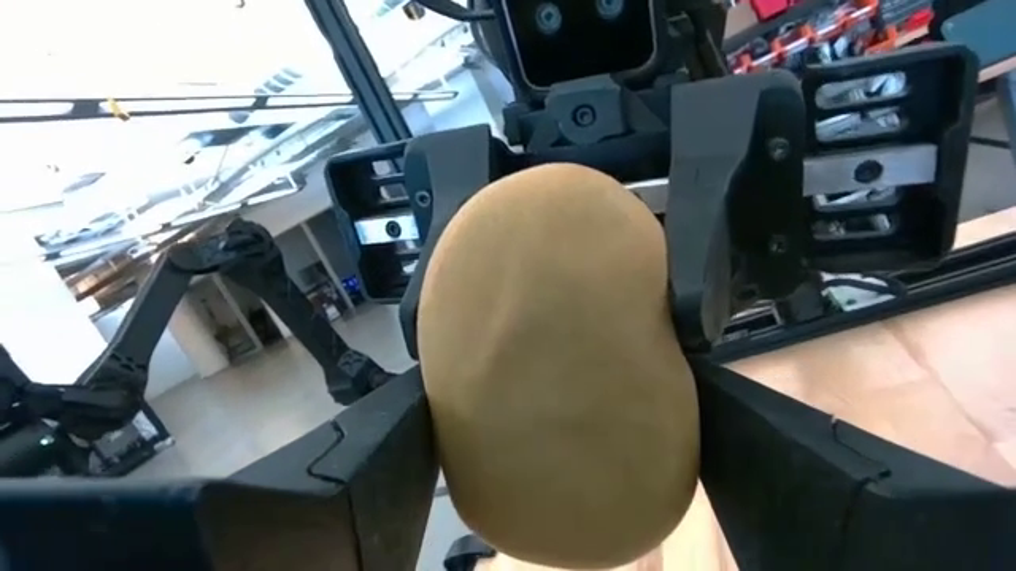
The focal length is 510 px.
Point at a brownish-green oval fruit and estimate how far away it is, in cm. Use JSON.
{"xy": [559, 383], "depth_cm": 7.9}
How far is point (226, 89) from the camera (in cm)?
406.1
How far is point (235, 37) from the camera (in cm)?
375.7
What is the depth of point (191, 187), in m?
4.697
